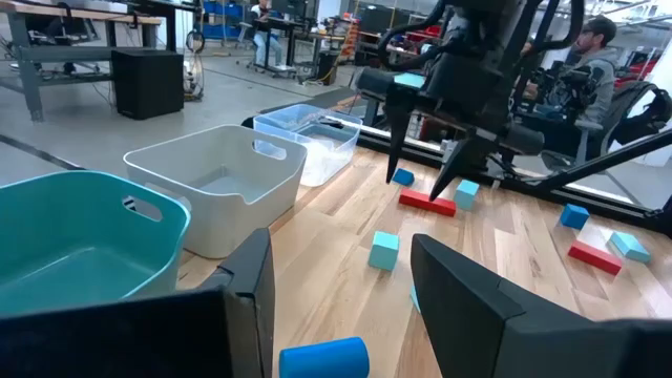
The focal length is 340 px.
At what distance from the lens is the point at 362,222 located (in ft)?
1.54

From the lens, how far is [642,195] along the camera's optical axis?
8.380 ft

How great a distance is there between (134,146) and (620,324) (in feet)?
9.76

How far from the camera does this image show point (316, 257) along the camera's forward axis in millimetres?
381

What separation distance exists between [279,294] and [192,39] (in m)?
4.62

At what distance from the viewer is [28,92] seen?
2537mm

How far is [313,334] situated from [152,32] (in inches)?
162.52

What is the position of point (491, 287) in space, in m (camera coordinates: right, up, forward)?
(0.031, -0.019, 0.068)

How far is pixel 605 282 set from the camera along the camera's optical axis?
43.7 centimetres

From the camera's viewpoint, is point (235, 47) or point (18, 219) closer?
point (18, 219)

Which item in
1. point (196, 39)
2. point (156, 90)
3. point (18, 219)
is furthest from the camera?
point (196, 39)

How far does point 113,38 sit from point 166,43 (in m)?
0.49

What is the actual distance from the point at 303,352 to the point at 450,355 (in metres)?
0.18

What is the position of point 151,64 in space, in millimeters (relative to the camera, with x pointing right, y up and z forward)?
(-1596, 1091, 2887)

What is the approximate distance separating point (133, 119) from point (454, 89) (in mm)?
3392

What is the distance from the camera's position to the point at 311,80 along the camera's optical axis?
4.64 meters

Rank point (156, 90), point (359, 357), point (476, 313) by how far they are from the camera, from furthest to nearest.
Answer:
point (156, 90) → point (359, 357) → point (476, 313)

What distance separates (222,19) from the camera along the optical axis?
4.70 meters

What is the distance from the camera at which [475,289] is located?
0.07 meters

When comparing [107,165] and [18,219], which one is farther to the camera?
[107,165]

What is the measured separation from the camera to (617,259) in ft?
1.53

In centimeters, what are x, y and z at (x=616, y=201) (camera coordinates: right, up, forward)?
(56.1, -1.8, 67.7)

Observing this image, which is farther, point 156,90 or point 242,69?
point 242,69
